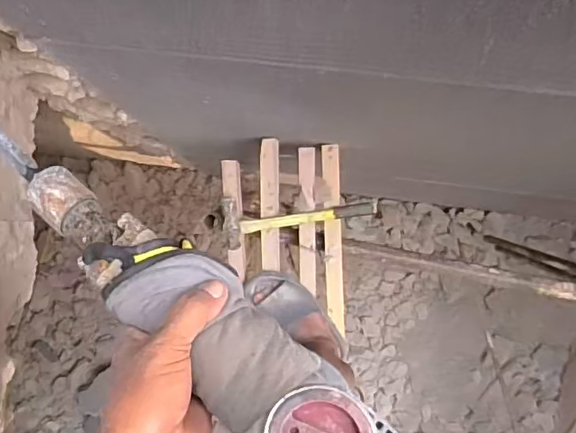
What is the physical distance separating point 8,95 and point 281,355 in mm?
772

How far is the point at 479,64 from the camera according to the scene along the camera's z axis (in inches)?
24.47

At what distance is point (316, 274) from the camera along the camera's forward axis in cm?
134.2

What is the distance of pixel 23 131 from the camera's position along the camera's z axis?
961 millimetres

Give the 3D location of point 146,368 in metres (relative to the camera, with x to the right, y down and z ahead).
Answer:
(-0.089, 0.095, 0.322)

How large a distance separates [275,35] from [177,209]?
239.6 cm

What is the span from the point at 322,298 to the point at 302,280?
0.217 feet

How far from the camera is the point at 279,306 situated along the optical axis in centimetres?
126.6

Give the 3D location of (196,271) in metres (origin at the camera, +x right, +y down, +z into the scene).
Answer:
(-0.066, 0.040, 0.374)

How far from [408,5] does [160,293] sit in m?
0.32

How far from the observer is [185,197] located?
9.477ft

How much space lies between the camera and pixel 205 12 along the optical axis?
55.6 centimetres

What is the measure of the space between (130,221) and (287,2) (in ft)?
0.82

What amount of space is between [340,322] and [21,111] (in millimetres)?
844

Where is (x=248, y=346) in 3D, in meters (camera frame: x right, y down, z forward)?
(-0.028, 0.087, 0.354)

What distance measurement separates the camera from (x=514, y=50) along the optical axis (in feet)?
1.89

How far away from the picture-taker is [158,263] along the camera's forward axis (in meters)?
0.37

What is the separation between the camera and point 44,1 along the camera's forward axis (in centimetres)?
57.3
